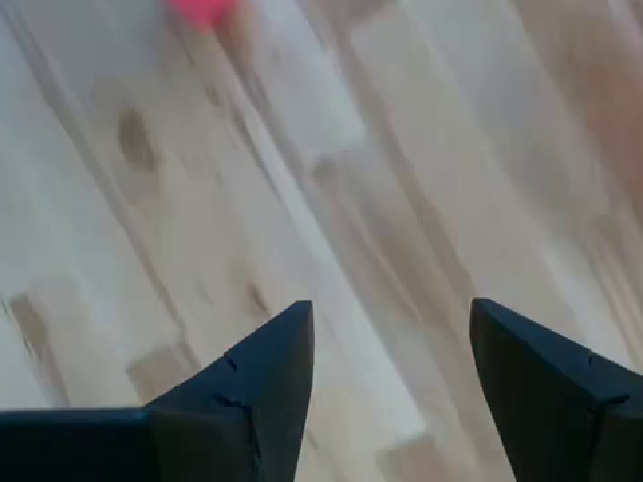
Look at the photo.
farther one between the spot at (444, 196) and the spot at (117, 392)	the spot at (117, 392)
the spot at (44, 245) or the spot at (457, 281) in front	the spot at (457, 281)
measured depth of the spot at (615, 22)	18.7 centimeters
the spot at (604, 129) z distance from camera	19.0 centimeters
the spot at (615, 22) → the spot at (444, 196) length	11.1 centimeters
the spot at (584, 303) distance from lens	19.6 centimeters
